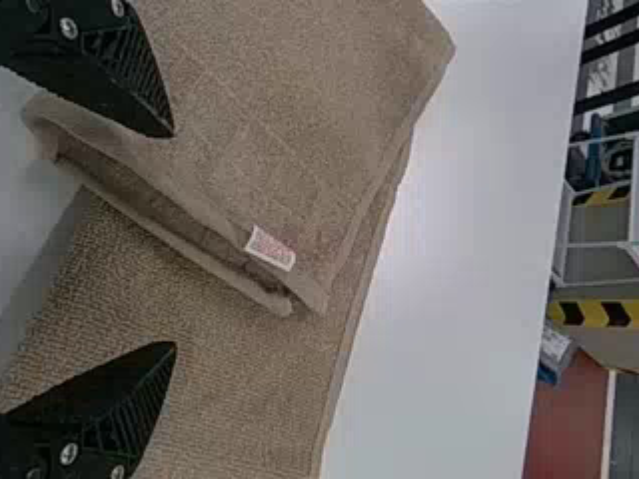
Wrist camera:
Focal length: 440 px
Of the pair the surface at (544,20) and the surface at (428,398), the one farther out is the surface at (544,20).
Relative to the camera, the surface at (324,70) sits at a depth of 28.2 centimeters.
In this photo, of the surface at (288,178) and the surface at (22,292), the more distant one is the surface at (288,178).
